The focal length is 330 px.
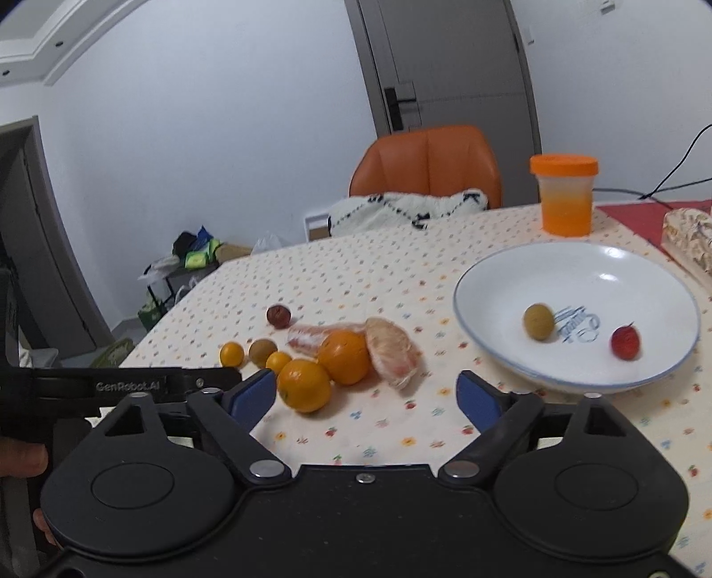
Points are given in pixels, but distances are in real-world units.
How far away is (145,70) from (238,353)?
2197 mm

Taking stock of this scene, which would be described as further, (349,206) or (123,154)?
(123,154)

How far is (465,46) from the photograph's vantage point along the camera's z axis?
1.297 meters

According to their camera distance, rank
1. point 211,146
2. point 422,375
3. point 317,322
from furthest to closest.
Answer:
1. point 211,146
2. point 317,322
3. point 422,375

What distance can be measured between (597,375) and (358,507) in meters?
0.207

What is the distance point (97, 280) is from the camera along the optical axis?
2028mm

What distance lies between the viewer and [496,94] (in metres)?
1.402

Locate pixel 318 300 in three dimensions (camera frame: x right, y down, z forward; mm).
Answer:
(-54, 7, 384)

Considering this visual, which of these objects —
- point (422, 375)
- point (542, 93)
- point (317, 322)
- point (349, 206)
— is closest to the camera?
point (422, 375)

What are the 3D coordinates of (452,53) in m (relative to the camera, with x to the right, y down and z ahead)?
(0.443, -1.221, 1.323)

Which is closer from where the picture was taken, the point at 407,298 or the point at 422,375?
the point at 422,375

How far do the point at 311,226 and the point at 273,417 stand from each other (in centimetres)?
162.6

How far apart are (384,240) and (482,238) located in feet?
0.510

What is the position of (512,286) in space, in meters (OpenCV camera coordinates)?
(0.134, -0.006, 0.284)

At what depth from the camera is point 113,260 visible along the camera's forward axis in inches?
78.45

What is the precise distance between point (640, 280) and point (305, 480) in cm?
31.0

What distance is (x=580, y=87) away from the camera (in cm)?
92.9

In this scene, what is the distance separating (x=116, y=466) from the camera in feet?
0.149

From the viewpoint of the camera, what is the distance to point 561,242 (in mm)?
291

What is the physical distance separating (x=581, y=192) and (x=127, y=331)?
291.5 centimetres

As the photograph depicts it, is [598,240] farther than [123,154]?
No

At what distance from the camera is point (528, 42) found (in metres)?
1.165

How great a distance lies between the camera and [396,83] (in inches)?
56.23
